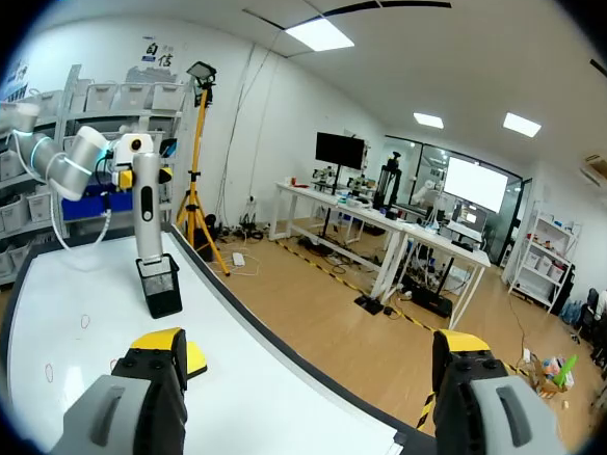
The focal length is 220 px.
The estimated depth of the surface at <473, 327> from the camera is 1.538 metres.
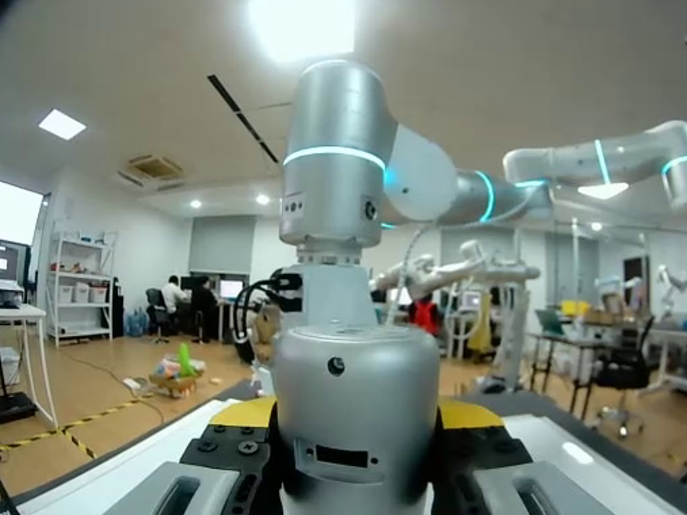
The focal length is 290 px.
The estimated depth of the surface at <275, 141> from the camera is 3.014 metres.
